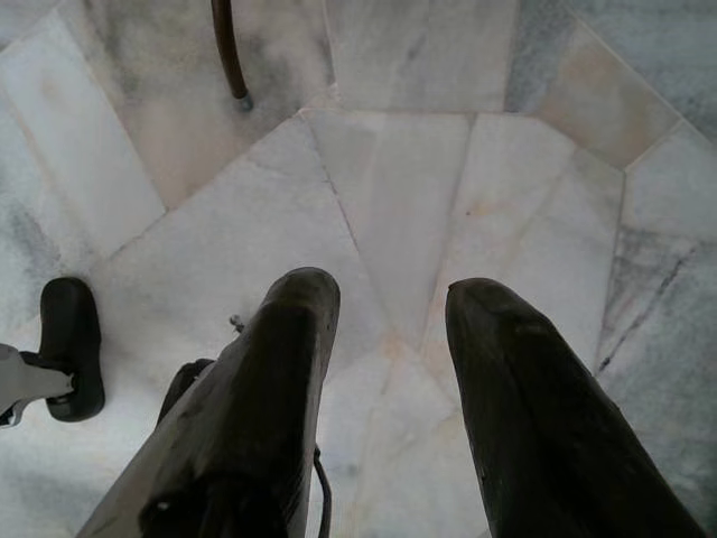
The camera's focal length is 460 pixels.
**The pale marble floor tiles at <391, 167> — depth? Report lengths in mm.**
640 millimetres

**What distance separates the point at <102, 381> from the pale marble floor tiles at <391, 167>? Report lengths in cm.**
50.6 centimetres

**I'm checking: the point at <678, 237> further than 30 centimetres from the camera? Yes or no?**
yes

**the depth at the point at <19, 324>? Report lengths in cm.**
62.5 centimetres

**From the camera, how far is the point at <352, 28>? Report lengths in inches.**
24.9 inches

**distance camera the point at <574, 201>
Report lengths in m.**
0.654 metres

